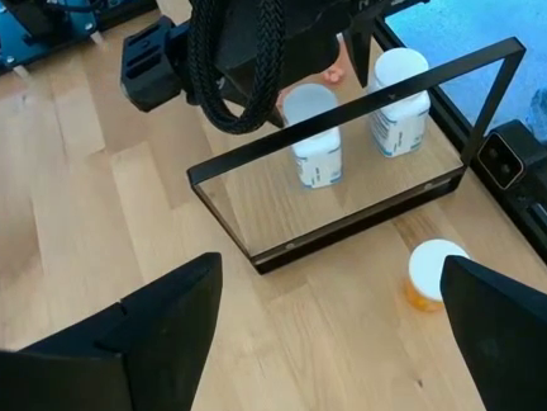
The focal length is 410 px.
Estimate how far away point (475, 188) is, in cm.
39.0
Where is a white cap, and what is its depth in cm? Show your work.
Pixel: (426, 264)
Edge pixels: (418, 291), (448, 241)
Size in pixels = √((448 - 418)² + (291 - 241)²) = 58 px
Physical size ≈ 4.4 cm
Depth = focal length · physical size / size in pixels = 410 · 4.4 / 58 = 31.1 cm
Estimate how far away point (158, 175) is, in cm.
44.2
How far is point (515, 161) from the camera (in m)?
0.34
